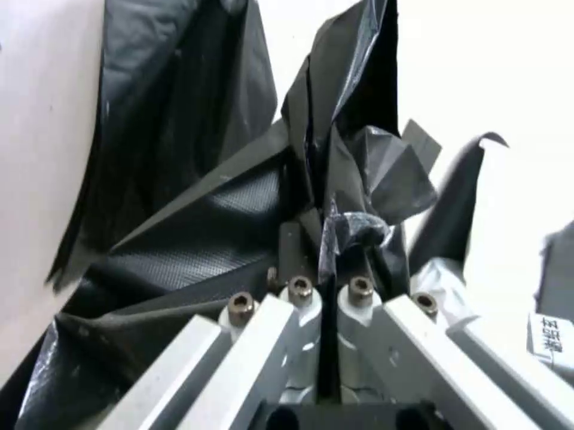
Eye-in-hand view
What's the z-distance of point [439, 144] from the camera? (in cm)
=> I'd say 77.9 cm.
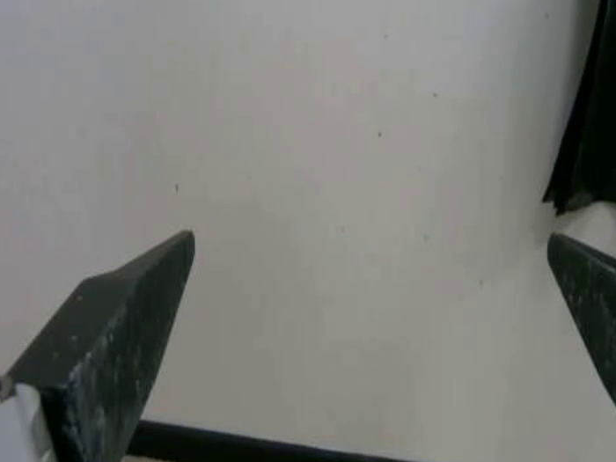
What's the z-distance of point [445, 84] from the camera? (in cm)
=> I'd say 49.6 cm.
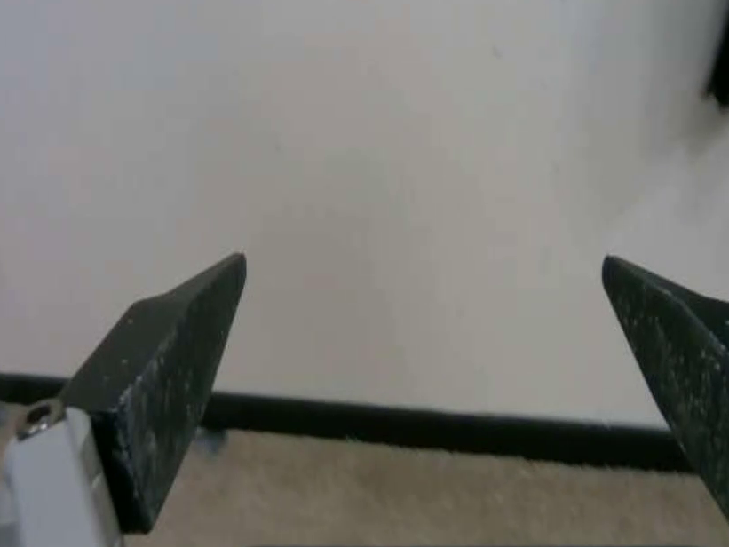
What's the z-distance of point [526, 295] from the camera? (in cm)
=> I'd say 54.1 cm.
